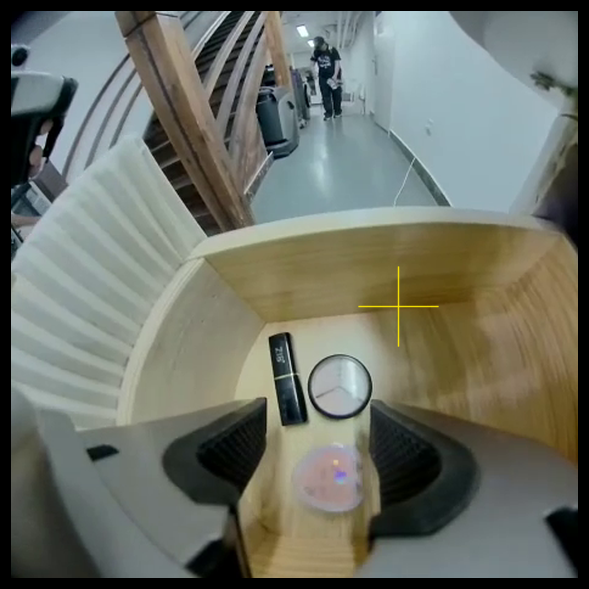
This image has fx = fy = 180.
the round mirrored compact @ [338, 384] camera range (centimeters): 14
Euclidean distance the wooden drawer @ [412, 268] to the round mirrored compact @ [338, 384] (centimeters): 10
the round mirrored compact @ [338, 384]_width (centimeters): 5
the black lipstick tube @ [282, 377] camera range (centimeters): 15
